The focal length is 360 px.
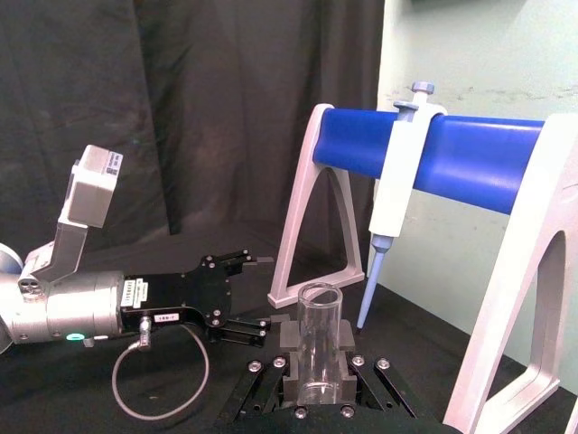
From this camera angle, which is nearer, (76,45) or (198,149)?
(76,45)

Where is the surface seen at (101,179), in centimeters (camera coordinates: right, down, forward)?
(-12.0, -2.5, 22.7)

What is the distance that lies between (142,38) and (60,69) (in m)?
0.143

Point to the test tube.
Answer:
[318,348]

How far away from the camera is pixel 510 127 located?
265 mm

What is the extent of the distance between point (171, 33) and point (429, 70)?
1.713 feet

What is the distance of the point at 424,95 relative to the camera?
12.11 inches

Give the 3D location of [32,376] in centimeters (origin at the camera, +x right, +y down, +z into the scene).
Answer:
(-28.2, 17.5, 38.8)

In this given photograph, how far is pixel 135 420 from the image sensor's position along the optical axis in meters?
0.337

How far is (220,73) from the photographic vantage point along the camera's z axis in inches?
27.97

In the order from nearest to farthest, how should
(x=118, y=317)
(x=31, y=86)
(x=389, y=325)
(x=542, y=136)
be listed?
1. (x=542, y=136)
2. (x=118, y=317)
3. (x=389, y=325)
4. (x=31, y=86)

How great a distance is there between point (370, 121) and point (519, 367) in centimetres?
32.9

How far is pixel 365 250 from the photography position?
0.970 meters

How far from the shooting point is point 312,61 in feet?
2.554

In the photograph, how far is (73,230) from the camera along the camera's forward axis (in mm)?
244

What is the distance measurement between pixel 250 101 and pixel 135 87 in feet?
0.751

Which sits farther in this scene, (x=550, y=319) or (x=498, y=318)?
(x=550, y=319)

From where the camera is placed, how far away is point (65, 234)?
0.246 m
